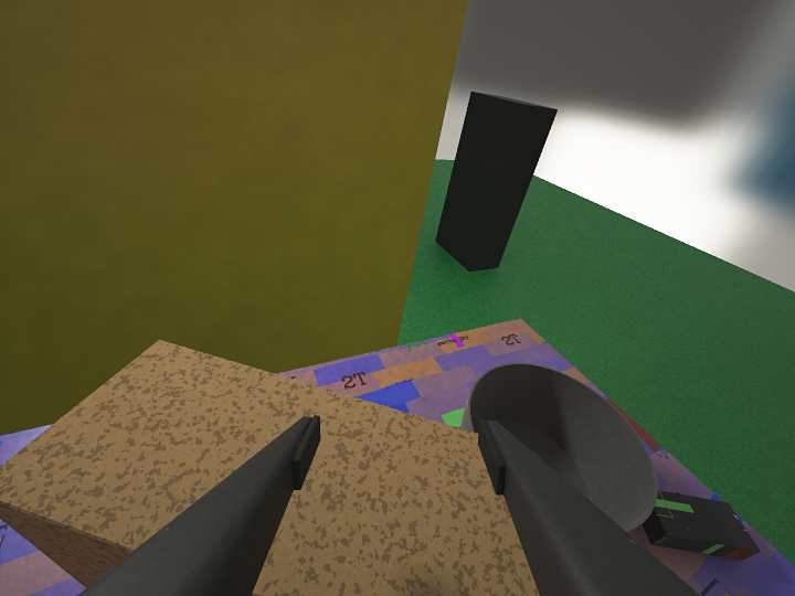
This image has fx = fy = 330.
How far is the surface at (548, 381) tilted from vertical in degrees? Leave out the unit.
4
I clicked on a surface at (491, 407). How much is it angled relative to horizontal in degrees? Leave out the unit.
75
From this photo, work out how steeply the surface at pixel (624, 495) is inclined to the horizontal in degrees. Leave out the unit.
81
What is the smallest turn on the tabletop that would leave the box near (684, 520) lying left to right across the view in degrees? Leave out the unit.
6
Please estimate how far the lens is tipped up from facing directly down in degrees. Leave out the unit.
55
